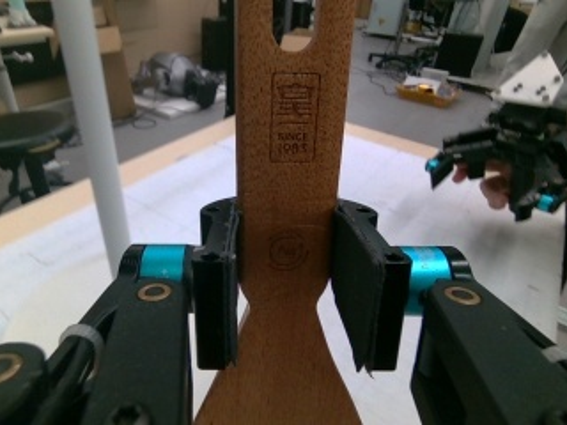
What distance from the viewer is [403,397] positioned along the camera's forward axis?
1.011 ft

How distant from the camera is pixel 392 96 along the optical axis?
10.146 ft

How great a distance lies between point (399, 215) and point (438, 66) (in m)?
3.374

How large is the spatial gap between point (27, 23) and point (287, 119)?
5.857 feet

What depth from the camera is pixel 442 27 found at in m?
3.919

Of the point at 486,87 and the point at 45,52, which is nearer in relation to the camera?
the point at 45,52

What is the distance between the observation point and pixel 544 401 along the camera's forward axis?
50 mm

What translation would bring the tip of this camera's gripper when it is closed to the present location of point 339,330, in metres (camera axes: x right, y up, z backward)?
(0.051, -0.100, -0.241)

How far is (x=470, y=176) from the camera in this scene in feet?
1.531

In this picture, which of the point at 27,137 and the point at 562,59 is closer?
the point at 27,137

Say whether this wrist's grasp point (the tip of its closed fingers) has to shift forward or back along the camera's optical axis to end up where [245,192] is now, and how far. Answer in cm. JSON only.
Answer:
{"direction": "back", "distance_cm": 2.0}

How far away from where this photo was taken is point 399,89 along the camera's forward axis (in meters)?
3.081

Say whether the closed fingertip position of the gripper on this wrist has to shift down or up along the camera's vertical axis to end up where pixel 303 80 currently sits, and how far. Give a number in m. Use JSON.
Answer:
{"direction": "up", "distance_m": 0.038}

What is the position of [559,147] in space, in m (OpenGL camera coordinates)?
(0.282, 0.067, -0.421)

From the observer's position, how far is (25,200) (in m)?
1.267

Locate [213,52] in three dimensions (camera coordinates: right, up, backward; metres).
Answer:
(-0.590, 1.346, -3.179)

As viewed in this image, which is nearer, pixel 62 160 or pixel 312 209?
pixel 312 209

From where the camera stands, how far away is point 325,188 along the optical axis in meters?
0.097

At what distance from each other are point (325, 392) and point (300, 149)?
6.3 centimetres

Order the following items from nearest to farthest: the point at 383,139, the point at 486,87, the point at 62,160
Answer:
1. the point at 383,139
2. the point at 62,160
3. the point at 486,87

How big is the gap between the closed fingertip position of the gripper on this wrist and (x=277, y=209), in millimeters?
20

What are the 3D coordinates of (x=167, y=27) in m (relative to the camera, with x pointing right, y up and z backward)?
(-0.914, 1.458, -2.942)

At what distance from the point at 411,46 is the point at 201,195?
15.063 ft

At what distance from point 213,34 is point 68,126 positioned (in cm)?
228.5

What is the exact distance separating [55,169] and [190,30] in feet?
6.675

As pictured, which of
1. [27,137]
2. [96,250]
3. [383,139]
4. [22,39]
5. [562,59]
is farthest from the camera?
[562,59]

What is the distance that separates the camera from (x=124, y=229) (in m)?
0.266
